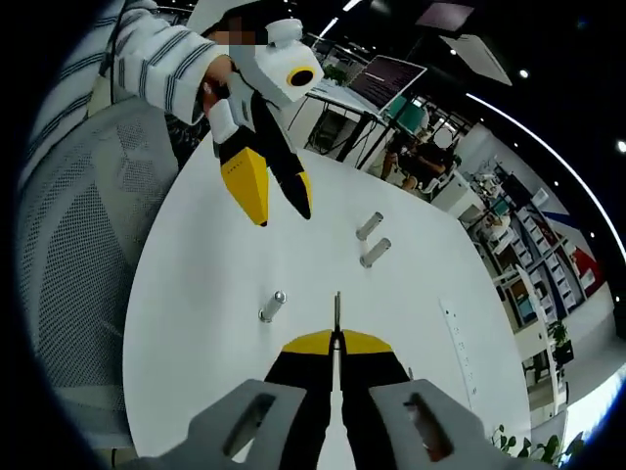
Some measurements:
(1) Give the depth of the surface at 337,122 relative to the camera.
Solution: The surface at 337,122 sits about 2.18 meters away.
(2) Give the depth of the surface at 230,234 relative to the camera.
Solution: The surface at 230,234 sits about 0.28 meters away.
(3) Give the depth of the surface at 360,152 relative to the camera.
Solution: The surface at 360,152 sits about 2.04 meters away.
(4) Give the depth of the surface at 485,147 relative to the camera.
Solution: The surface at 485,147 sits about 3.96 meters away.
